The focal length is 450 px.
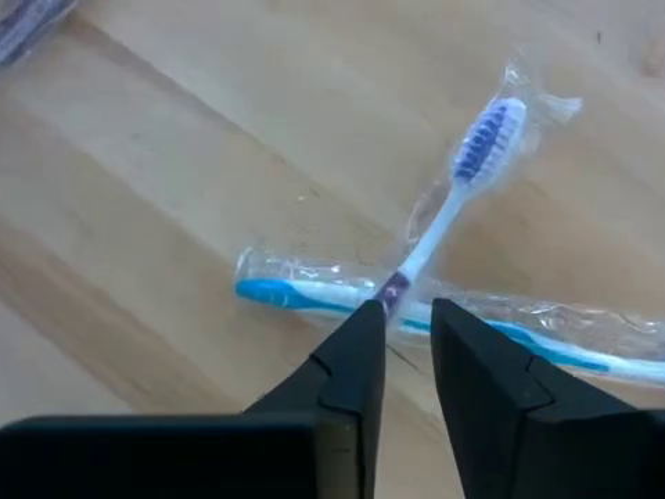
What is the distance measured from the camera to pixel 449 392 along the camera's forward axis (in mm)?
90

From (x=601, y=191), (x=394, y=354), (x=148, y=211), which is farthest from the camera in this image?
(x=148, y=211)

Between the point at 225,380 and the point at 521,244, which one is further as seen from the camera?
the point at 225,380

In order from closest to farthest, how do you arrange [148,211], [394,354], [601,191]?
[601,191]
[394,354]
[148,211]

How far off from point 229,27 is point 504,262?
0.458ft

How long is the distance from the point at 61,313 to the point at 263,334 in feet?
0.310

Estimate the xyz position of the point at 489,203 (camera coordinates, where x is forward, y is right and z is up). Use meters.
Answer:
(0.156, 0.056, 0.017)

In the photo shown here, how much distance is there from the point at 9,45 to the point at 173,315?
0.457 feet

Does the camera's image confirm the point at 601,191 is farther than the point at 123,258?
No

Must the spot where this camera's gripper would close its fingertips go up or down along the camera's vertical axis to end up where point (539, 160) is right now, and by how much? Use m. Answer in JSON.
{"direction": "up", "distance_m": 0.049}

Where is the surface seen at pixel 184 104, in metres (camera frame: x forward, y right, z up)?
(0.187, -0.059, 0.058)

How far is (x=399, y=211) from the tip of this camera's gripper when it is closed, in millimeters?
65

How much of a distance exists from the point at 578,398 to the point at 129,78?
20.0 centimetres

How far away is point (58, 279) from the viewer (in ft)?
0.677

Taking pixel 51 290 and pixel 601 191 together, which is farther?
pixel 51 290

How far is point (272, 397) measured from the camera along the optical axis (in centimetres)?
6.4

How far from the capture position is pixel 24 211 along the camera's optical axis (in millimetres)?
210

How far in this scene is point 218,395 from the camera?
0.188 m

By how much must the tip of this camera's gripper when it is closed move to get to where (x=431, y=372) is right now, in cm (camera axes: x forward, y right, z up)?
(5.6, 1.6, -2.8)

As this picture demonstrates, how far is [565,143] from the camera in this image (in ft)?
0.486

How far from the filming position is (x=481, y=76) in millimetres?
155

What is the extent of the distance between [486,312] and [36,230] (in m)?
0.194

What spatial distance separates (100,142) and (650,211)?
8.44 inches

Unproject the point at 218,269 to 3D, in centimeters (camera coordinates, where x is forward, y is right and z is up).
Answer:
(18.5, -4.5, -0.8)

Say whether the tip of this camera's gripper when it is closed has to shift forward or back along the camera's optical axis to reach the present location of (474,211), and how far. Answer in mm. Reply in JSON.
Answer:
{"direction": "forward", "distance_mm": 50}

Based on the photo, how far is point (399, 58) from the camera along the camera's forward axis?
16.3cm

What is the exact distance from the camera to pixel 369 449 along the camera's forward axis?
0.258ft
